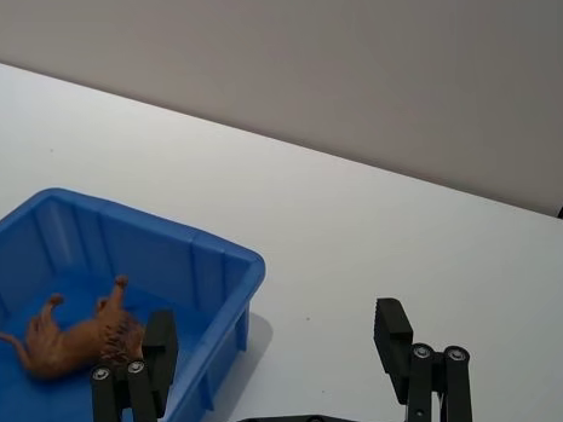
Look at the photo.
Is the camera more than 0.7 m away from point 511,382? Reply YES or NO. NO
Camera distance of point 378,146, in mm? The camera is 507 mm from point 378,146.
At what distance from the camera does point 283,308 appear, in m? Its depth is about 0.360 m.
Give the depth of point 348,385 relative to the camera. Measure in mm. Roughly 315 mm.
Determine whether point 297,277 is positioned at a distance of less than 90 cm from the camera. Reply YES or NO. YES
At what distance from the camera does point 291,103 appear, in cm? That's 52.1 cm.
